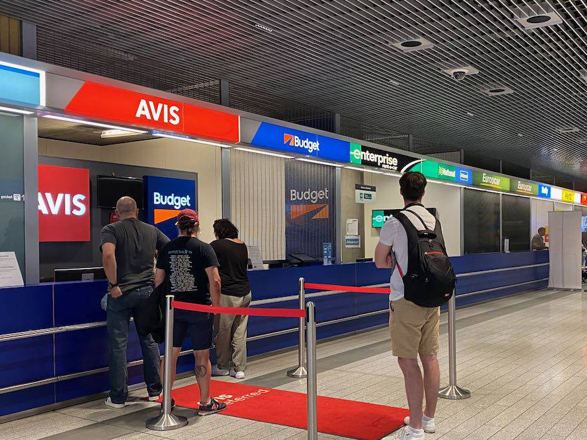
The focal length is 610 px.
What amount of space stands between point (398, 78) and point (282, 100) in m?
1.90

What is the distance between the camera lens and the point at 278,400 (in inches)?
190

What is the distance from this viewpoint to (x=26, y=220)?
4.78 meters

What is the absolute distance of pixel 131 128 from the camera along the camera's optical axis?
5545 mm

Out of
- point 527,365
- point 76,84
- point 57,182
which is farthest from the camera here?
point 57,182

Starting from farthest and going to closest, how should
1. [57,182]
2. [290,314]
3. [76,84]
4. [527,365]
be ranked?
[57,182], [527,365], [76,84], [290,314]

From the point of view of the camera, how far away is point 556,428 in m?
3.94

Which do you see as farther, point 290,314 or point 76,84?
point 76,84

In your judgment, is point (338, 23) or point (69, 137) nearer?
point (338, 23)

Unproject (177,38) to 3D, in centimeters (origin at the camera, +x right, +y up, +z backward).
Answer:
(-107, 169, -586)

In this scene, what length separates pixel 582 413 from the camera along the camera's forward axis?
4259 millimetres

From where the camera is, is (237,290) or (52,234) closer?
(237,290)

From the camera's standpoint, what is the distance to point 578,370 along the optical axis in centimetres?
566

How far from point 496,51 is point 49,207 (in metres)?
5.19

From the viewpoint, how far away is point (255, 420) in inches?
169

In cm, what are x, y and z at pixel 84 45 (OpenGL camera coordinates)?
(-199, 166, -606)

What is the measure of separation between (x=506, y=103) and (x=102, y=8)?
5.88 metres

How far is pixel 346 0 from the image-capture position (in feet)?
16.4

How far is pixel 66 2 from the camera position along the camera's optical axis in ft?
16.1

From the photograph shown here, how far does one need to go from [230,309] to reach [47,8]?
2904mm

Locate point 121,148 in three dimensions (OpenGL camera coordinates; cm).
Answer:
(-225, 93, -820)

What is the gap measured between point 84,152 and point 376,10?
450 cm

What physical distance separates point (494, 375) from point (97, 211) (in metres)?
4.92
